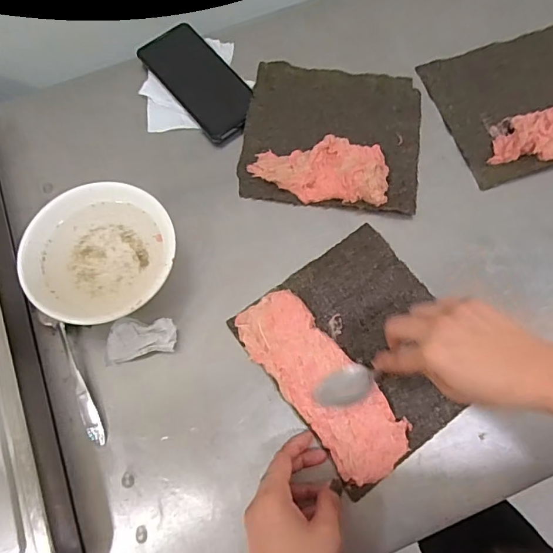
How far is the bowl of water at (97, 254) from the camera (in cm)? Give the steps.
Endpoints: (17, 252), (176, 251)
Real size ≈ 15.9 cm
Size in the image = √((176 - 17)² + (252 - 251)²) = 159 px
Focal length ≈ 460 px
Depth = focal length · real size / size in the image = 460 · 15.9 / 159 = 46.0 cm
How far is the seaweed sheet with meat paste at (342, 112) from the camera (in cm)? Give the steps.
Endpoints: (244, 128), (419, 147)
Real size ≈ 19.9 cm
Size in the image = √((419 - 244)² + (147 - 128)²) = 176 px
Depth = focal length · real size / size in the image = 460 · 19.9 / 176 = 52.0 cm
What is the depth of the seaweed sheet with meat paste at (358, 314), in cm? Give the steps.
Endpoints: (320, 256), (446, 426)
Real size ≈ 20.4 cm
Size in the image = √((446 - 320)² + (426 - 256)²) = 212 px
Depth = focal length · real size / size in the image = 460 · 20.4 / 212 = 44.3 cm
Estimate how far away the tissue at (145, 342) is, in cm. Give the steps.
Endpoints: (106, 340), (177, 340)
Real size ≈ 6.8 cm
Size in the image = 177 - 106 = 71 px
Depth = focal length · real size / size in the image = 460 · 6.8 / 71 = 44.1 cm
